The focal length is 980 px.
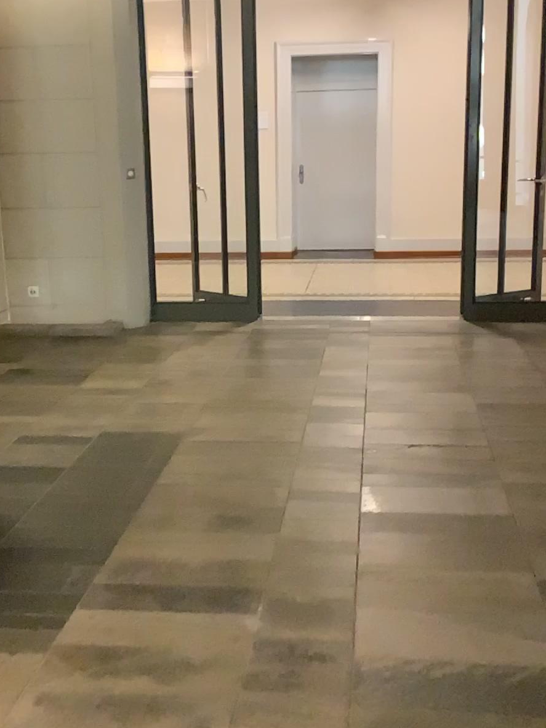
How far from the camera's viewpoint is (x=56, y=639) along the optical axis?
3.01 metres

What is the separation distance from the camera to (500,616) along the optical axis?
3103mm

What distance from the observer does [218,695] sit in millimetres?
2710

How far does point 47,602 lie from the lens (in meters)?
3.25

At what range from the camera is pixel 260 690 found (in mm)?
2725

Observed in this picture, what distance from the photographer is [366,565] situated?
346cm

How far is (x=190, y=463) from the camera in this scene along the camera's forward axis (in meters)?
4.54

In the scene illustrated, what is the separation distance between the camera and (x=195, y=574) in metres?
3.43

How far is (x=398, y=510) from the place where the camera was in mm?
3949
